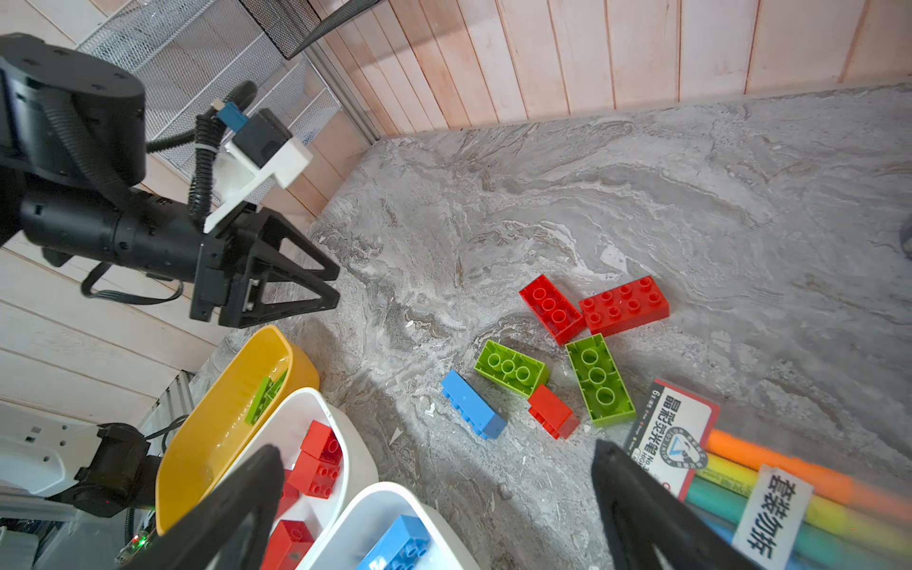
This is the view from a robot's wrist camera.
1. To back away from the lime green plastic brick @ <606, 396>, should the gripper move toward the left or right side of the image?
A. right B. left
B
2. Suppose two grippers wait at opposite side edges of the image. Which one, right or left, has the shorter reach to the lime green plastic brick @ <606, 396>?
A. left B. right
B
